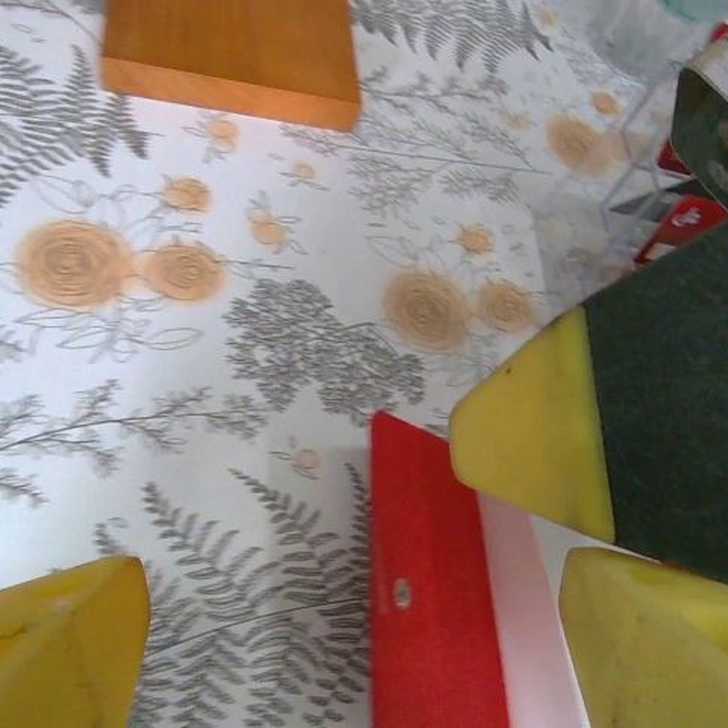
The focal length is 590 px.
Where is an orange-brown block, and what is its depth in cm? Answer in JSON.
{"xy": [272, 59], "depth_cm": 28.2}
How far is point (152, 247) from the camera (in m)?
0.239
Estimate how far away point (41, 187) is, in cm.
23.7
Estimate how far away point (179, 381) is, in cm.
21.9
